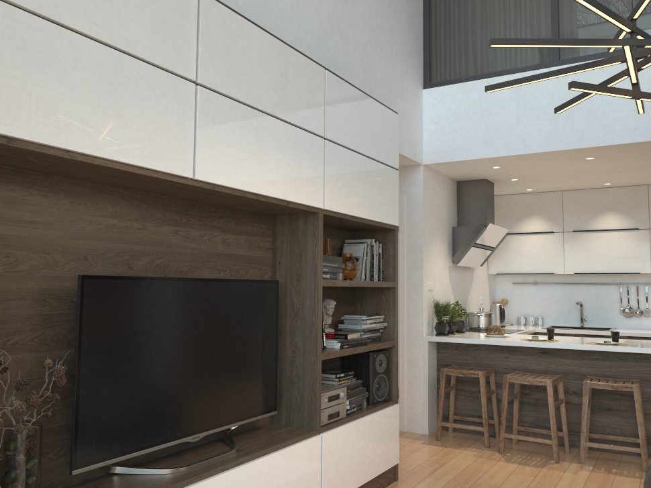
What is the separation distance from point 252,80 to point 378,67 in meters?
2.22

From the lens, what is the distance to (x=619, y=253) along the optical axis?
641 centimetres

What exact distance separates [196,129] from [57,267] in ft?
2.44

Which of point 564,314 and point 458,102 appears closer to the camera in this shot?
point 458,102

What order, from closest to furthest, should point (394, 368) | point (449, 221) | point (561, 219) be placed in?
point (394, 368) < point (449, 221) < point (561, 219)

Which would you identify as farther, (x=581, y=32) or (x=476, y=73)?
(x=476, y=73)

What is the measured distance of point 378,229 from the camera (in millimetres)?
4048

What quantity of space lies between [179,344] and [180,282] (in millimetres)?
261

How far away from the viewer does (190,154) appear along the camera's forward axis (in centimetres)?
234

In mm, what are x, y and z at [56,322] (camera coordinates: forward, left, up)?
(2186, 987, -288)

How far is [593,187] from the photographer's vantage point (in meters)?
6.54

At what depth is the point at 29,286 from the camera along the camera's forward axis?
210 centimetres

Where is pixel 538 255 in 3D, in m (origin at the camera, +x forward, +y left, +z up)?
(6.84, -2.45, -0.13)

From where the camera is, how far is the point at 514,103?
198 inches

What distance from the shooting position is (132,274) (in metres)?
2.50

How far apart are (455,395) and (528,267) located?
227 centimetres

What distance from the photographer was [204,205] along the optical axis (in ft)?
9.47

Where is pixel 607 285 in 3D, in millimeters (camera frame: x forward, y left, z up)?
(6744, -3194, -472)

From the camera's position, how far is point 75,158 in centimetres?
191

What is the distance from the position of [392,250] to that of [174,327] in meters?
1.93

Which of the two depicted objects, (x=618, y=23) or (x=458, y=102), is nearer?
(x=618, y=23)

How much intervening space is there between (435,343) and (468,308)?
1.13 metres

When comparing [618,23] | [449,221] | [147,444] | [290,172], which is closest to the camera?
[618,23]
